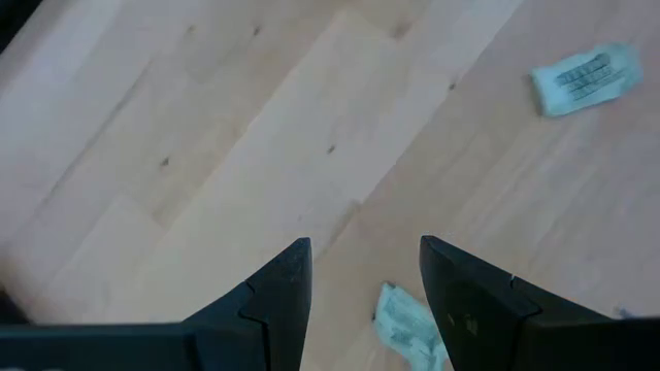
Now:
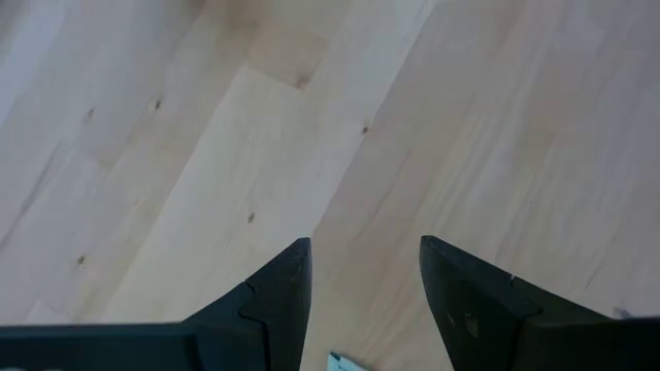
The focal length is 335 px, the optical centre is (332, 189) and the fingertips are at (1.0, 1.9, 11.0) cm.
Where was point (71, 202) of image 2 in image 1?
[162, 108]
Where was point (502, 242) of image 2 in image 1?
[557, 220]
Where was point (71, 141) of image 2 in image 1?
[169, 53]
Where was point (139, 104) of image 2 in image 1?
[239, 28]
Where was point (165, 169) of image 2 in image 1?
[254, 93]
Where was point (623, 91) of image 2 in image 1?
out of view
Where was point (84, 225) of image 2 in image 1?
[171, 130]
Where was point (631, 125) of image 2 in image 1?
out of view
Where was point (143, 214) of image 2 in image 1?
[228, 131]
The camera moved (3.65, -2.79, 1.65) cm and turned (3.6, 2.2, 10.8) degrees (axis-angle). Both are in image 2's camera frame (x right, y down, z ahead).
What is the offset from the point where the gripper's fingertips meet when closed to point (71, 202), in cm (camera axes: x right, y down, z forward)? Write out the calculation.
Match in image 1: (162, 108)
Lens distortion: small
With the camera's turn undone = (162, 108) rotated by (-3.6, -2.2, -10.8) degrees = (137, 163)
Disparity in x = 137 − 71 = 66 px
Pixels from centre = 137 − 332 = -195 px
Depth = (focal length × move right − pixels from centre × move ahead) ÷ disparity = (335 × 3.65 − (-195) × 1.65) ÷ 66 = (1222.75 − (-321.75)) ÷ 66 = 1544.5 ÷ 66 = 23.4 cm
Right of the camera ≈ -18.5 cm
Down from the camera ≈ 0.9 cm
Offset = (right, down, depth) − fingertips = (-18.5, 0.9, 23.4) − (1.0, 1.9, 11.0) = (-19.5, -1.0, 12.4) cm
Between the fingers? no
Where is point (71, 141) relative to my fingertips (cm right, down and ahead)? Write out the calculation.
Match in image 1: (169, 53)
Lens distortion: small
With the camera's turn undone = (169, 53) rotated by (-3.6, -2.2, -10.8) degrees = (136, 108)
Disparity in x = 136 − 71 = 65 px
Pixels from centre = 136 − 332 = -196 px
Depth = (focal length × move right − pixels from centre × move ahead) ÷ disparity = (335 × 3.65 − (-196) × 1.65) ÷ 65 = (1222.75 − (-323.4)) ÷ 65 = 1546.15 ÷ 65 = 23.8 cm
Right of the camera ≈ -18.8 cm
Down from the camera ≈ -3.4 cm
Offset = (right, down, depth) − fingertips = (-18.8, -3.4, 23.8) − (1.0, 1.9, 11.0) = (-19.8, -5.3, 12.8) cm
Between the fingers? no
